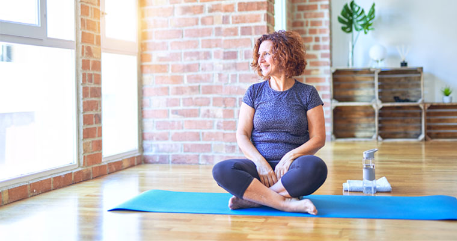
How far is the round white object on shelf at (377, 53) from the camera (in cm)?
662.5
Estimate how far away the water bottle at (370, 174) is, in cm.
309.4
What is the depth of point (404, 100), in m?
6.676
